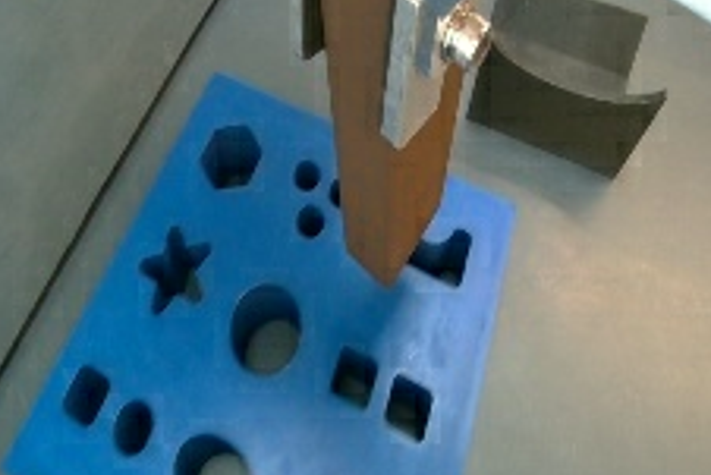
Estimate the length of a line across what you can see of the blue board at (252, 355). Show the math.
Actual span ~ 22.9 cm
Endpoints: (99, 288), (468, 451)
Span in the image = sqrt((468 - 99)**2 + (451 - 288)**2) = 403 px
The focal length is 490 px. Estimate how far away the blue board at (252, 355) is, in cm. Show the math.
Distance = focal length * actual span / span in the image = 490 * 22.9 / 403 = 27.8 cm
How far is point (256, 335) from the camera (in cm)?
34.0
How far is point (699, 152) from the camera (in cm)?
38.9
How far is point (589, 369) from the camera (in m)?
0.325
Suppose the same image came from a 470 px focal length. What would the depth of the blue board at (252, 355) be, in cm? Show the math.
Distance = focal length * actual span / span in the image = 470 * 22.9 / 403 = 26.7 cm
